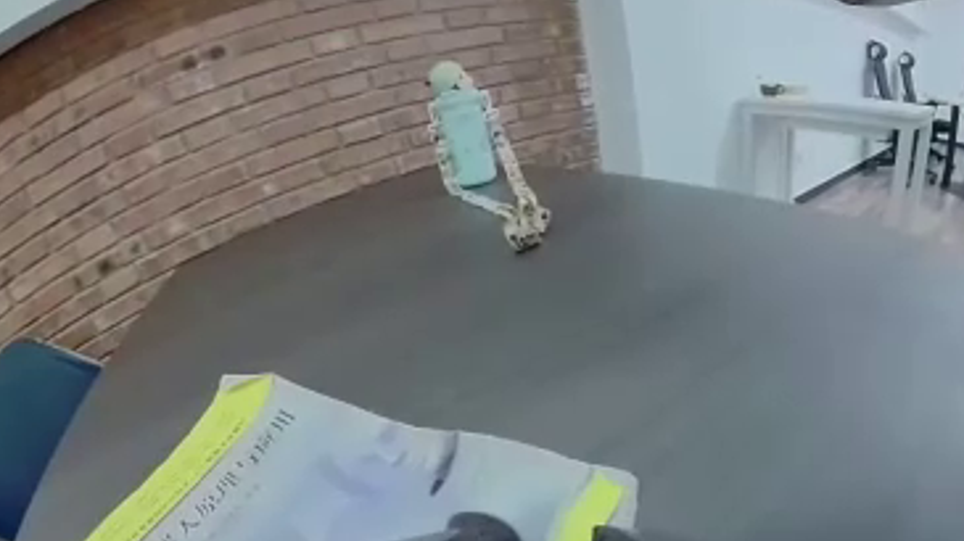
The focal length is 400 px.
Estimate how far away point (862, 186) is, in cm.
269.4
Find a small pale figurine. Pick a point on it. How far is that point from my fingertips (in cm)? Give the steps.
Where the fingertips would meet: pixel (566, 514), depth ≈ 11.0 cm
Small pale figurine: pixel (466, 125), depth ≈ 70.2 cm
Forward = object depth - fingertip depth = 70.2 - 11.0 = 59.2 cm
Right of the fingertips ≈ -14.5 cm
Down from the fingertips ≈ -44.0 cm
Total distance = √(forward² + right² + down²) = √(59.2² + (-14.5)² + (-44.0)²) = 75.2 cm
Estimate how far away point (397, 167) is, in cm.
112.4
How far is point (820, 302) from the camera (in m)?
0.25
